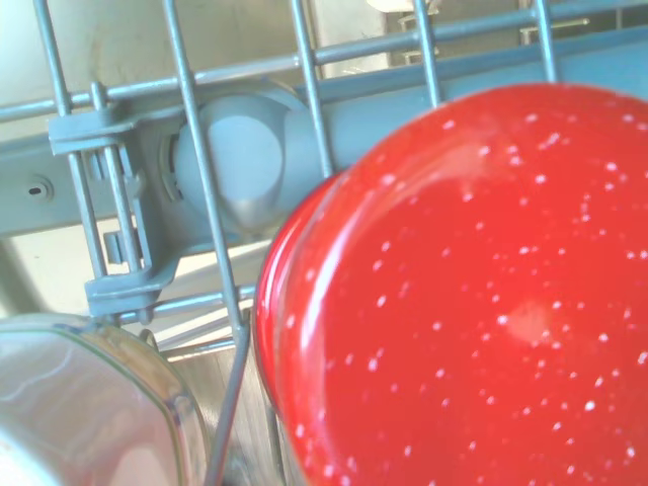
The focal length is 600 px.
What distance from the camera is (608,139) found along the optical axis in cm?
8.0

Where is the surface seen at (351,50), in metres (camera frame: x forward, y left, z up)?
(0.162, -0.005, 0.052)

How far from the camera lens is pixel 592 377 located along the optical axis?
0.08m

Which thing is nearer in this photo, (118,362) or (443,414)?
(443,414)

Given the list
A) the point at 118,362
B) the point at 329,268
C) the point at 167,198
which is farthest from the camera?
the point at 167,198

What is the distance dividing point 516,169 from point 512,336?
0.86 inches

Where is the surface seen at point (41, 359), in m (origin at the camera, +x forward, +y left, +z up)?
(0.113, 0.054, -0.021)

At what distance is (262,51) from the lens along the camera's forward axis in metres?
0.49

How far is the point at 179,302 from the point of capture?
0.16 m

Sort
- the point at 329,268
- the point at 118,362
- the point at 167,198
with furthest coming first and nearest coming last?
the point at 167,198
the point at 118,362
the point at 329,268

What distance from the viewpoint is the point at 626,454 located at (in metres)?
0.08

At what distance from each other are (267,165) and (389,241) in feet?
0.29

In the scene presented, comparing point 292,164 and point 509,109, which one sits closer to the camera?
point 509,109

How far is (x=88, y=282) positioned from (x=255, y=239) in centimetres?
4.6

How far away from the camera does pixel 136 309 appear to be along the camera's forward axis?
0.16 m

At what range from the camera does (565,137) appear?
0.08 metres

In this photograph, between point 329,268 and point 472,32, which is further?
point 472,32

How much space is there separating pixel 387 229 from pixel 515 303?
0.02 meters

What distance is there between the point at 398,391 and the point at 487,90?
0.144ft

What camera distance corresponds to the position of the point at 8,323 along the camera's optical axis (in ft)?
0.43

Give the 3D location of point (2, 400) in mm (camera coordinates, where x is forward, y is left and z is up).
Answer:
(89, 48, -22)

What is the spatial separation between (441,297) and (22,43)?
441 mm

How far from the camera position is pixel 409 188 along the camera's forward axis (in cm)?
7.8
